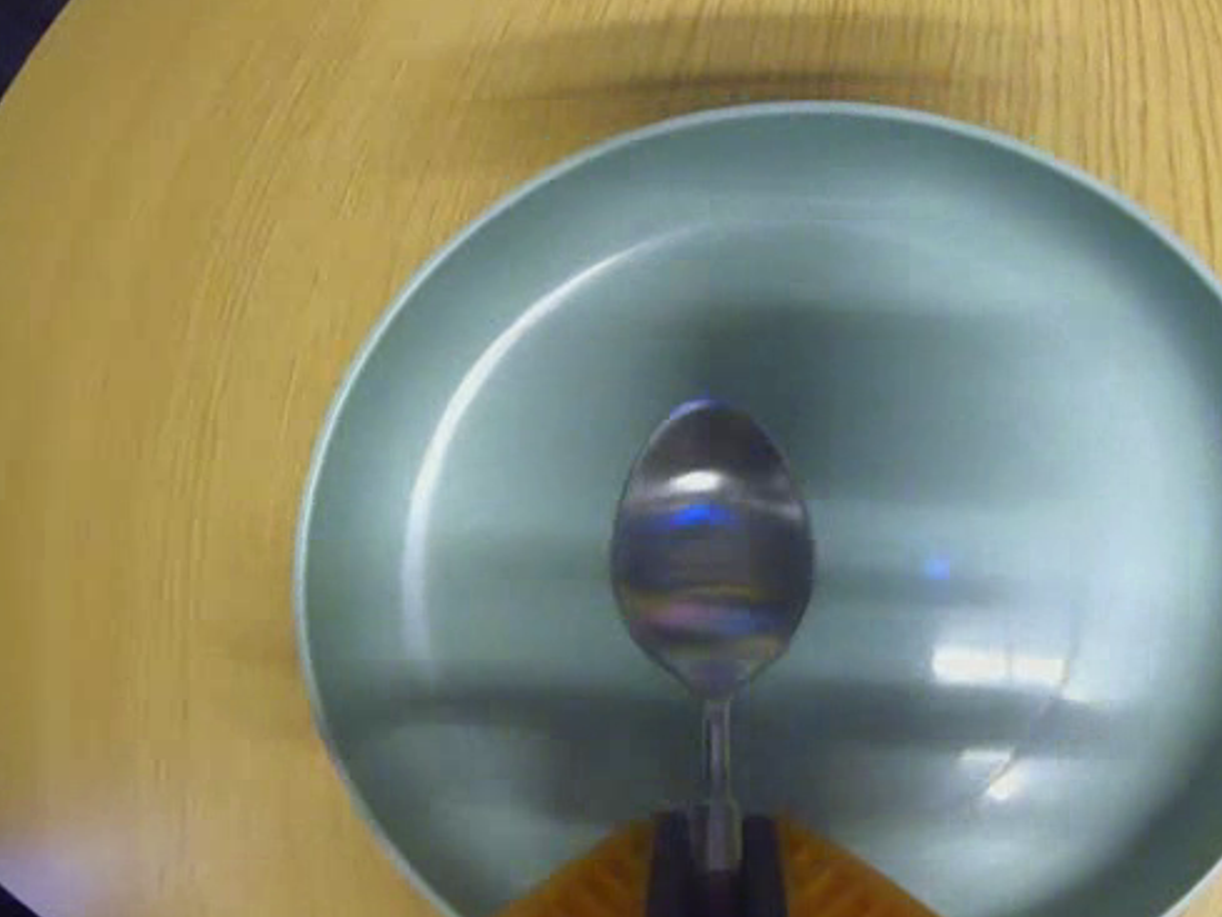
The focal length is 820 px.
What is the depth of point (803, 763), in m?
0.163
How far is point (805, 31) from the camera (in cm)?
18.1
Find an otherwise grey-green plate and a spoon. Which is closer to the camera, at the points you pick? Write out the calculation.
Otherwise grey-green plate: at (825, 263), depth ≈ 16.7 cm
Spoon: at (715, 513), depth ≈ 14.1 cm
Compare the depths: 14.1 < 16.7
Closer to the camera: spoon
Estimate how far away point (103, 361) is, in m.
0.219
